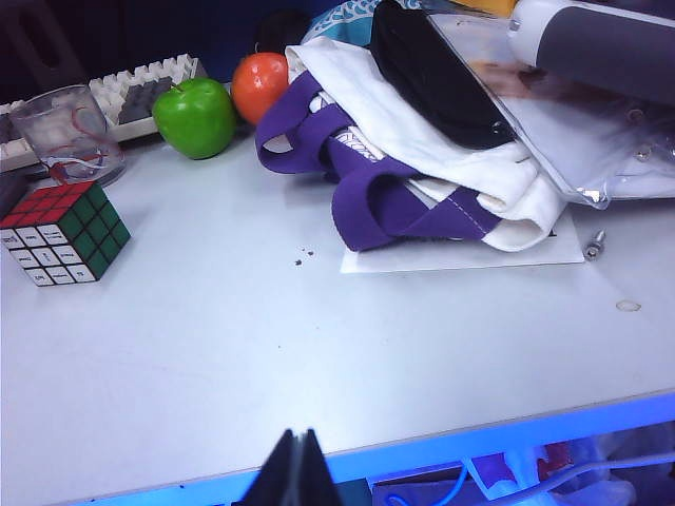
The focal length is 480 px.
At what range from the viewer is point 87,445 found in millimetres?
253

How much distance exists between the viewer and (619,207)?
0.31 metres

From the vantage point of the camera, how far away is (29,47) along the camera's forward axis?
605 mm

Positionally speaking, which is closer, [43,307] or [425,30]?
[43,307]

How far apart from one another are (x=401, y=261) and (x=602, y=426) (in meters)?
0.14

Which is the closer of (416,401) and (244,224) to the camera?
(416,401)

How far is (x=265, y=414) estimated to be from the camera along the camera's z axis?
0.24 m

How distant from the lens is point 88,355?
0.31m

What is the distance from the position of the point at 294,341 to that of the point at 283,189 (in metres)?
0.18

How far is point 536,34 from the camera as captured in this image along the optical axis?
0.30m

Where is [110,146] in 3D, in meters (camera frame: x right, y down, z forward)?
(-0.243, -0.110, 0.503)

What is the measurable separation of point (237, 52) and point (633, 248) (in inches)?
22.54

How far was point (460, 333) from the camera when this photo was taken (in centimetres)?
25.9

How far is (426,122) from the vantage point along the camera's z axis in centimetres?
35.7

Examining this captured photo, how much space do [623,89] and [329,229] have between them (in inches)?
8.19

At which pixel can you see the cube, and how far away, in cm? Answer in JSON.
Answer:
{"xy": [66, 231], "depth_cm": 34.3}

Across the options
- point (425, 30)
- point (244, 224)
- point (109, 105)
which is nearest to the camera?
point (244, 224)

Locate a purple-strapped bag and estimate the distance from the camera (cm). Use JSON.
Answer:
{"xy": [422, 158], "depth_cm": 31.1}

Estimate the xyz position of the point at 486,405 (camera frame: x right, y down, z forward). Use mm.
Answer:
(66, 71, 223)
